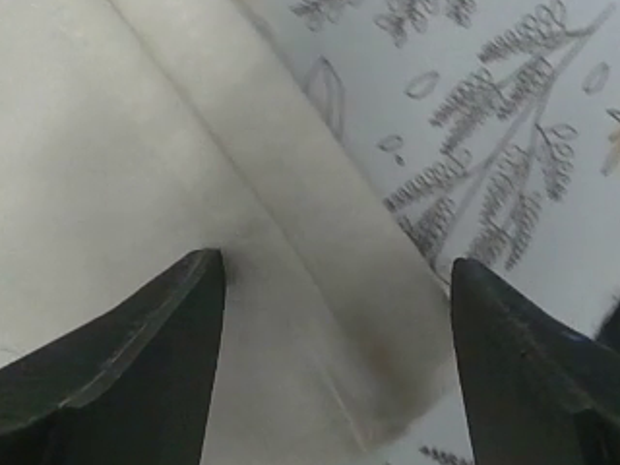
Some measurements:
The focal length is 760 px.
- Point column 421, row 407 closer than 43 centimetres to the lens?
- yes
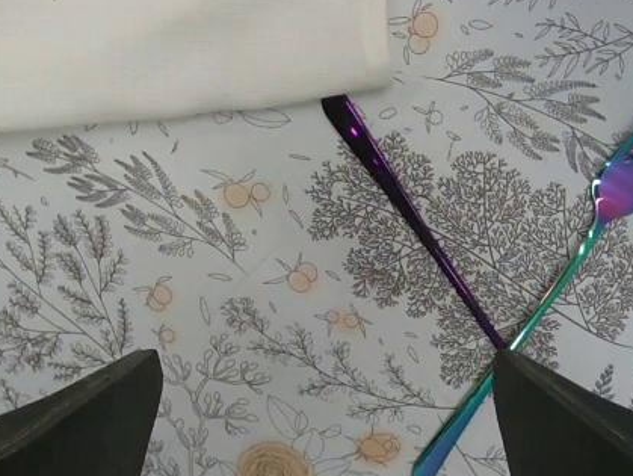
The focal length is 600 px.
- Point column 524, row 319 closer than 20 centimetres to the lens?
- no
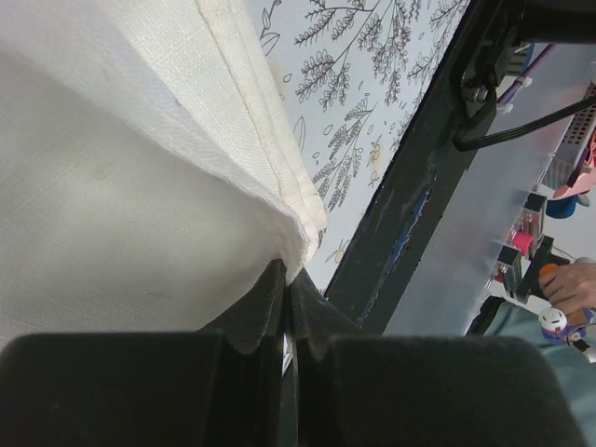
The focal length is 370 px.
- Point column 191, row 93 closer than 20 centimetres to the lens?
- yes
